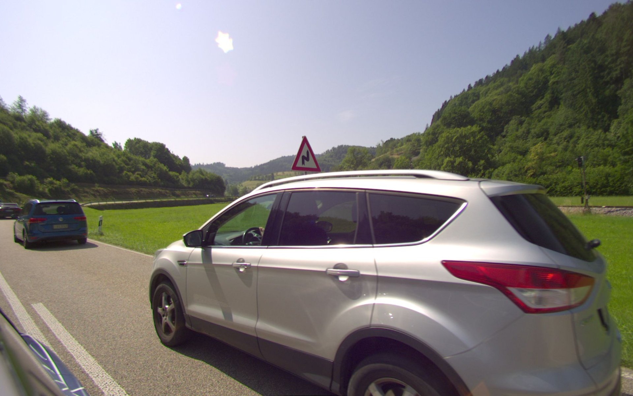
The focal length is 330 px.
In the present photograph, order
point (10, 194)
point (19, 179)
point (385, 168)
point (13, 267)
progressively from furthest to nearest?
point (19, 179), point (10, 194), point (13, 267), point (385, 168)

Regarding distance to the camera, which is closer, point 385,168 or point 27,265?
point 385,168

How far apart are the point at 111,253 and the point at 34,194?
89819mm

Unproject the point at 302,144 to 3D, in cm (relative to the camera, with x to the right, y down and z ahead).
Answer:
(-18, -106, 680)

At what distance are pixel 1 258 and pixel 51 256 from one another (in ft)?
4.14

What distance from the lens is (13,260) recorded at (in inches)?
354

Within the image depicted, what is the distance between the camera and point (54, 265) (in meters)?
8.04

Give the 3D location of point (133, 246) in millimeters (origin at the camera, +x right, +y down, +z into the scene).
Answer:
(-6333, 1693, 11677)

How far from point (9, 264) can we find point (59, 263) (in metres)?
1.27

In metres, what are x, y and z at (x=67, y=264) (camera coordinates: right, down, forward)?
(-6.04, 1.62, 8.15)

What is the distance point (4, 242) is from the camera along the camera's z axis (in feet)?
43.7

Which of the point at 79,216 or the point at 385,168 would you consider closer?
the point at 385,168

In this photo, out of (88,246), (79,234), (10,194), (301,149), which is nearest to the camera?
(301,149)

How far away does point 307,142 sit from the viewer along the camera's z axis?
6922 mm

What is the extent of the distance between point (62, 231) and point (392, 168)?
38.0ft

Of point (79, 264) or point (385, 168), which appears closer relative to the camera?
point (385, 168)

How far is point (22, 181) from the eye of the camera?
242ft

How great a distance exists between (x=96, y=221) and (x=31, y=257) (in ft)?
6.70

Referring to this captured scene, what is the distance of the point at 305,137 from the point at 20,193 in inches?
3671

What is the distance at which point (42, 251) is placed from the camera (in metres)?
10.3

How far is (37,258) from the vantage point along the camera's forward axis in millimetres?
9177

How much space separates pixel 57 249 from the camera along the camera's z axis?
437 inches

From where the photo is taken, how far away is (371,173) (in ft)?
7.03
